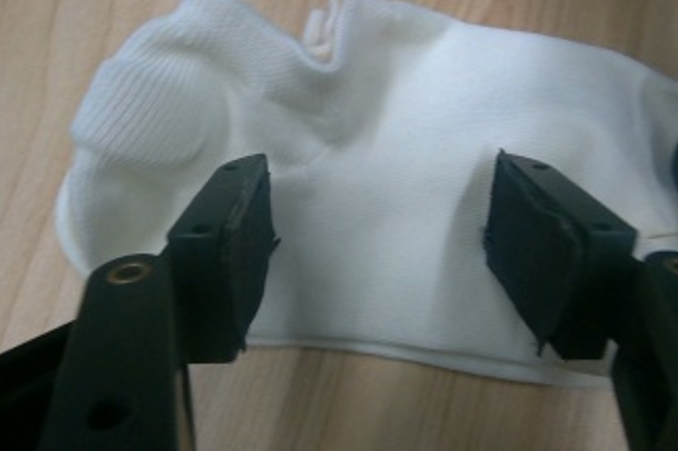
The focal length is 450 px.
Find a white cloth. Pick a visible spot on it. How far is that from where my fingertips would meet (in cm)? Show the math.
Where the fingertips would meet: at (371, 182), depth ≈ 10.8 cm
White cloth: at (379, 107), depth ≈ 11.0 cm
Ahead = object depth - fingertip depth = 11.0 - 10.8 = 0.2 cm
Right of the fingertips ≈ 0.2 cm
Down from the fingertips ≈ -1.8 cm
Distance = √(ahead² + right² + down²) = √(0.2² + 0.2² + (-1.8)²) = 1.8 cm
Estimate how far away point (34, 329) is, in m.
0.108
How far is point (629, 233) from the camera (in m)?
0.066
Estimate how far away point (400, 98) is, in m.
0.110
